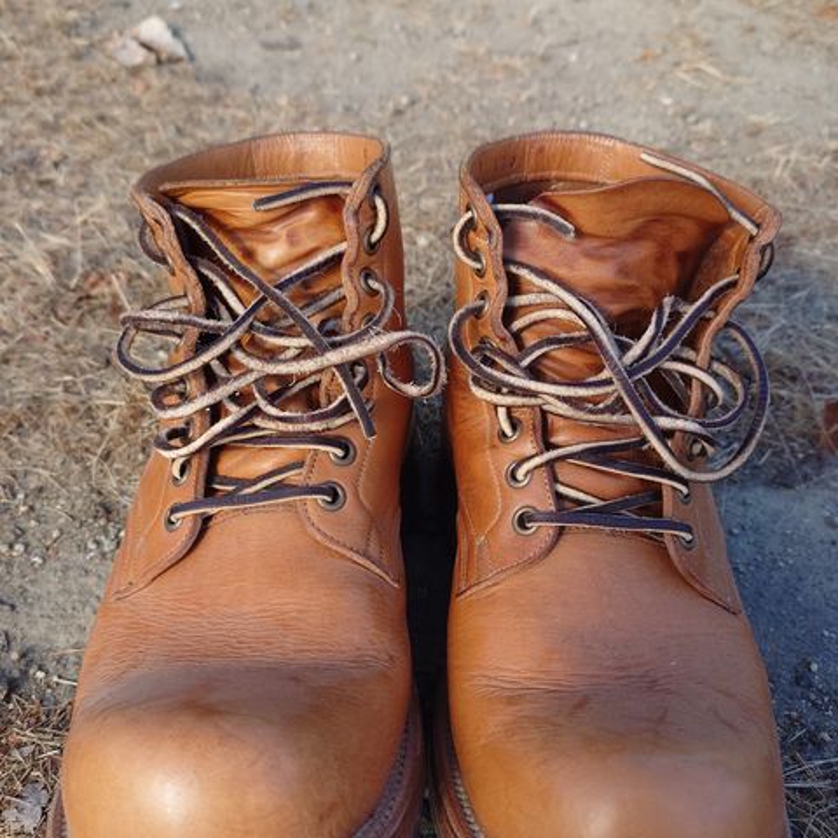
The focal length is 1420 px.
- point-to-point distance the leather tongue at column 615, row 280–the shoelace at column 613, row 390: 3.8 cm
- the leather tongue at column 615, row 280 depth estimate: 44.9 cm
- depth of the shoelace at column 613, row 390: 43.5 cm
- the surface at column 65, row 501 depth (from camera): 54.5 cm
